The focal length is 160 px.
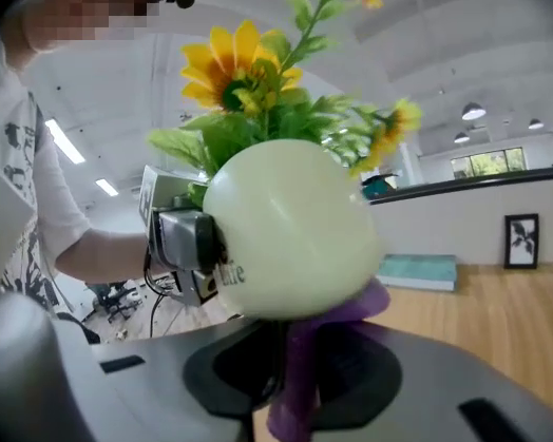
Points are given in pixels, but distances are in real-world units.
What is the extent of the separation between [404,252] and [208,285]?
61.3 cm

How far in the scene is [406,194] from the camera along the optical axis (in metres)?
0.433

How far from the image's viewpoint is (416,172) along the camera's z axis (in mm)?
3519

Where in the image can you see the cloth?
[304,357]

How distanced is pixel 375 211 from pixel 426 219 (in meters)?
0.186

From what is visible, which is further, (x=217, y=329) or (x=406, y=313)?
(x=406, y=313)

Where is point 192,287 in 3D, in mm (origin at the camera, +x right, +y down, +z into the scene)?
(-87, 66, 147)

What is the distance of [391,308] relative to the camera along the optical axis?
289 millimetres

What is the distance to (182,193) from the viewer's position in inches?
6.33

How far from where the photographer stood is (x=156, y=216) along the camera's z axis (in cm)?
12.6

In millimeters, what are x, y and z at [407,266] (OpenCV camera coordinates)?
(403, 136, 381)

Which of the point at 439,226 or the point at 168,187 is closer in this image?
the point at 168,187

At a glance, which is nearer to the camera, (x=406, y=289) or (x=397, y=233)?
(x=406, y=289)

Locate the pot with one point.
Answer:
(284, 230)

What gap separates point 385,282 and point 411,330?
0.643 ft

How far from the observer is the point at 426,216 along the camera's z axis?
0.378 meters

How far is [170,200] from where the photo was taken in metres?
0.150

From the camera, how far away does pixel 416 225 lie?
1.351ft

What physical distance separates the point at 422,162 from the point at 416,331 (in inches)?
246.90
